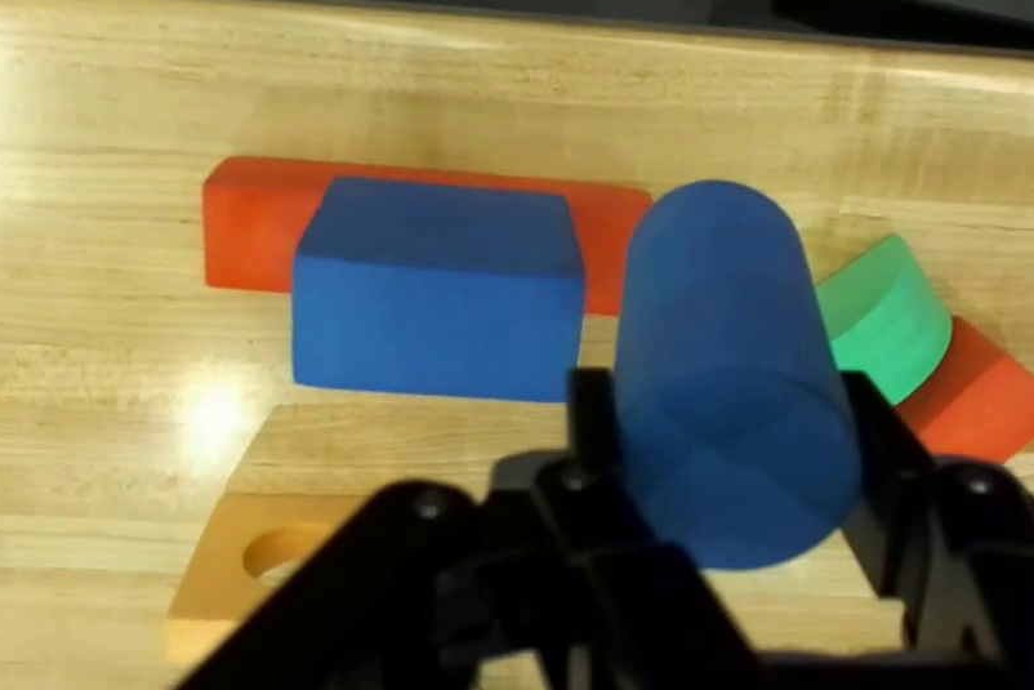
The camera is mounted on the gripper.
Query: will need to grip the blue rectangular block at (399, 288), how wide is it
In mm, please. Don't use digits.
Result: Seventy-two millimetres
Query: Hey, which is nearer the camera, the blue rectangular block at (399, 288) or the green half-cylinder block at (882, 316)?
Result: The blue rectangular block
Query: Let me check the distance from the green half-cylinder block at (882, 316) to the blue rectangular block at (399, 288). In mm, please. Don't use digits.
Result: One hundred seventy-eight millimetres
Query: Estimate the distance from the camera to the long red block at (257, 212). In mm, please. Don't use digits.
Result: Three hundred millimetres
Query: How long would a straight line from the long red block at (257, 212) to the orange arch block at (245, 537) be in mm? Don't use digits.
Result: One hundred thirty-six millimetres
